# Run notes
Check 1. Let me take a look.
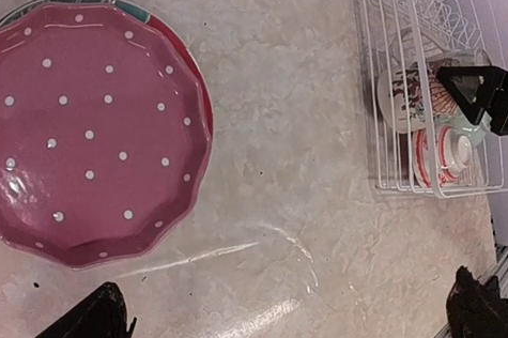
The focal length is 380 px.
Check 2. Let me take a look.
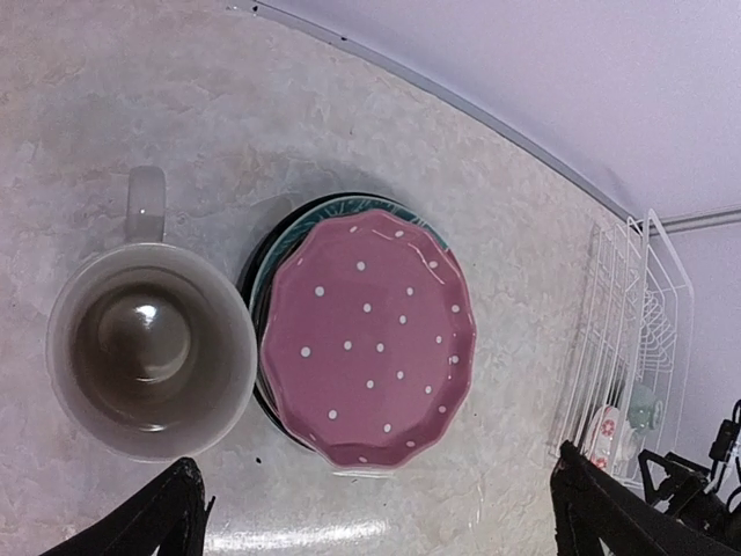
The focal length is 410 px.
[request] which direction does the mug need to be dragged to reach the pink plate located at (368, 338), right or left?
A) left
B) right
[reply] B
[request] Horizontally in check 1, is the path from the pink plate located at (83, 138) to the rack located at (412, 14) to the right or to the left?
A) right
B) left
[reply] A
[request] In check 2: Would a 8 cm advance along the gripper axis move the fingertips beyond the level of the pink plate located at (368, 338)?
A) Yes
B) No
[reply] B
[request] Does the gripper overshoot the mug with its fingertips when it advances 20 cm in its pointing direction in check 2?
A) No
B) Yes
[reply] B
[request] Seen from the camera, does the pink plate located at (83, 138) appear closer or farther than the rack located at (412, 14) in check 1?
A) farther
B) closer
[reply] B
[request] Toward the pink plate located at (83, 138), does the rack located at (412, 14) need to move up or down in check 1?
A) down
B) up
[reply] A
